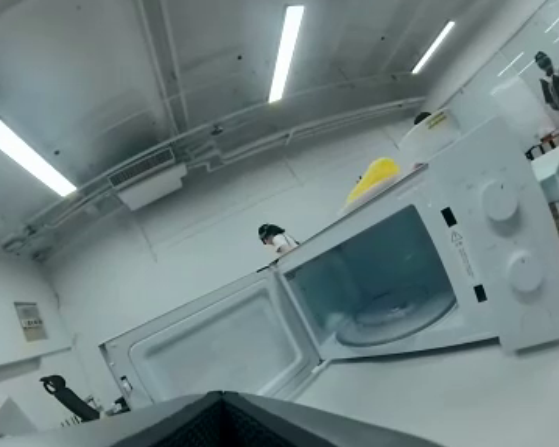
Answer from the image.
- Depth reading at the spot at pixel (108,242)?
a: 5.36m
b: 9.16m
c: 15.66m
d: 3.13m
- d
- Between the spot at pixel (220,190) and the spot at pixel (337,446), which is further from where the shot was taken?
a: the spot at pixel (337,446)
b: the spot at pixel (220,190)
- b
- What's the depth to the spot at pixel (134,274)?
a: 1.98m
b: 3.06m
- b
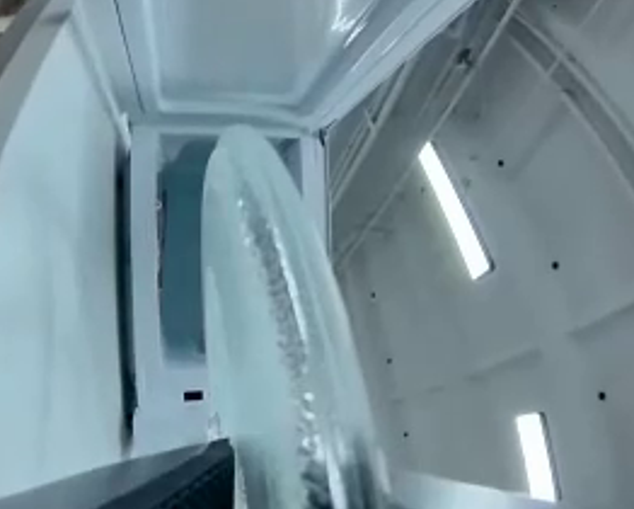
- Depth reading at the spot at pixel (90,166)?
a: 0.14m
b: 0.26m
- b
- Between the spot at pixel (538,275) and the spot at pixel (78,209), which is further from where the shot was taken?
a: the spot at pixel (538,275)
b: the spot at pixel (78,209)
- a
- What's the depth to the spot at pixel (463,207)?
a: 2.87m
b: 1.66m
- a
